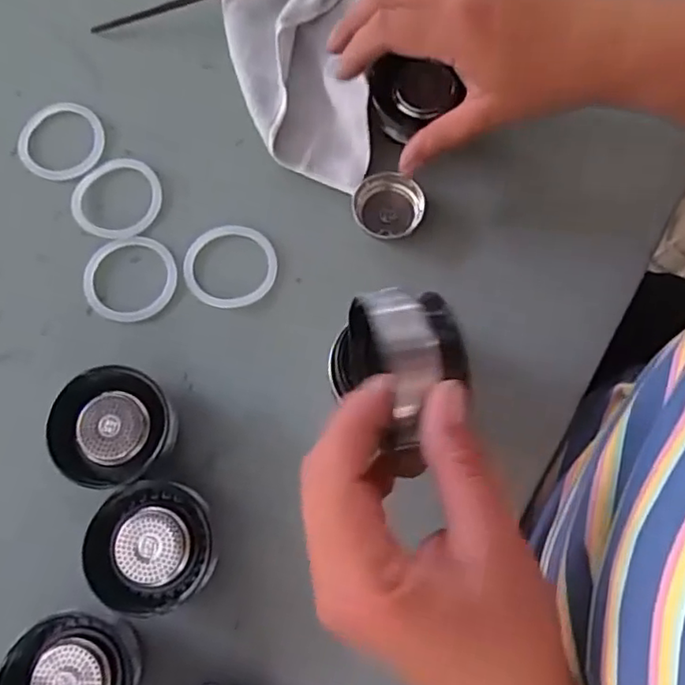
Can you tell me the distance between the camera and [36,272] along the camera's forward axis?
1.303ft

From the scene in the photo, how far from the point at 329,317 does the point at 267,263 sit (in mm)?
53

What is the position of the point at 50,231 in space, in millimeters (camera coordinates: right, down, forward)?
(-192, -73, 403)

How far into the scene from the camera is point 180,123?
0.417 m

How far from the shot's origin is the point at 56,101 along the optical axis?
42.7 centimetres

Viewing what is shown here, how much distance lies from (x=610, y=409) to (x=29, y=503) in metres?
0.349

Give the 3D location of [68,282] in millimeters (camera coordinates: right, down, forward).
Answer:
(-177, -38, 394)

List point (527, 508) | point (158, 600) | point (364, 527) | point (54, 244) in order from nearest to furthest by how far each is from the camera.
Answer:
point (364, 527) < point (158, 600) < point (527, 508) < point (54, 244)

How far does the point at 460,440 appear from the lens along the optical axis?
221 millimetres

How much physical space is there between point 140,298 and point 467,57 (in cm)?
24.0

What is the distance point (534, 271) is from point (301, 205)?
0.516ft

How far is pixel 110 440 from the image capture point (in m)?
0.343

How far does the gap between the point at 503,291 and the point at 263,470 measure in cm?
18.8

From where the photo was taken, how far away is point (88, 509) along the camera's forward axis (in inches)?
13.64

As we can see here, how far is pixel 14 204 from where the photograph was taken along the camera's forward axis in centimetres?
40.7

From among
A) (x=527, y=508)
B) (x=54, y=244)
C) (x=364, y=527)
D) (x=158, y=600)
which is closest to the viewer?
(x=364, y=527)

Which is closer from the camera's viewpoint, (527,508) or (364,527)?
(364,527)

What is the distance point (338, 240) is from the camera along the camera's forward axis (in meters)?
0.394

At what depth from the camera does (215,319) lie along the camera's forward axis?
1.264 ft

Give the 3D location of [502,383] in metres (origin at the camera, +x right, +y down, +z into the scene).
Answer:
(0.098, 0.026, 0.377)

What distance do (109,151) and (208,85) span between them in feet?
0.269

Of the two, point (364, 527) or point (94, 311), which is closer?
point (364, 527)

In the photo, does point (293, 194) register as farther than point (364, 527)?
Yes
